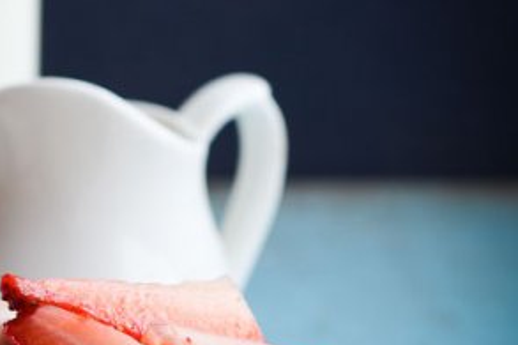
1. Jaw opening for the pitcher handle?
0.7 inches
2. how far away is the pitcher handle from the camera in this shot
21.0 inches
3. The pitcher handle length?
1.8 inches
